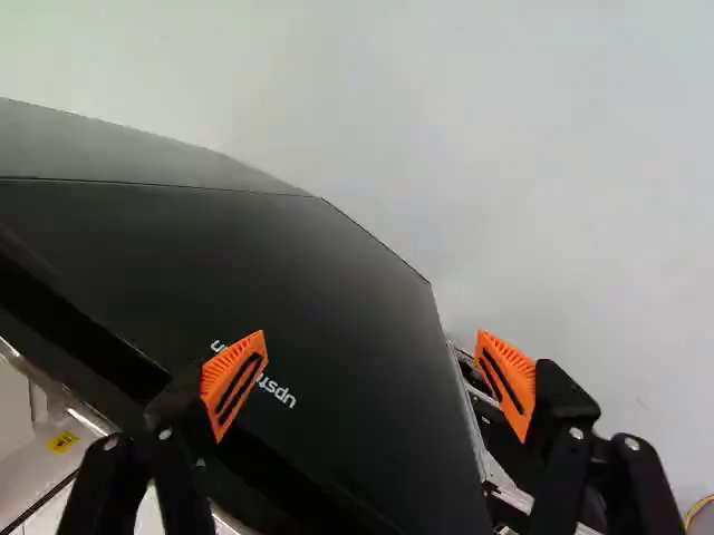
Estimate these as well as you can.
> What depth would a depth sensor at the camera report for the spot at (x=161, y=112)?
That's 0.886 metres.
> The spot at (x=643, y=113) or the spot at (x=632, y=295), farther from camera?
The spot at (x=632, y=295), it's more distant.
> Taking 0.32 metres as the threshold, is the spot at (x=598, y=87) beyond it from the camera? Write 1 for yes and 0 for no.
1
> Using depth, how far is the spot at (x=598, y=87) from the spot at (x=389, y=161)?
It's about 0.580 metres.
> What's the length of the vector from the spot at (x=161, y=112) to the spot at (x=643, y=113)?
Roughly 1.458 metres in a straight line.
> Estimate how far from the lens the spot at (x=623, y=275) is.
Around 0.800 metres.
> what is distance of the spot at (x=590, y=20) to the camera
It's about 0.650 metres away.
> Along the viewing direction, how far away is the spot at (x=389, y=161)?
Somewhere near 0.817 metres.
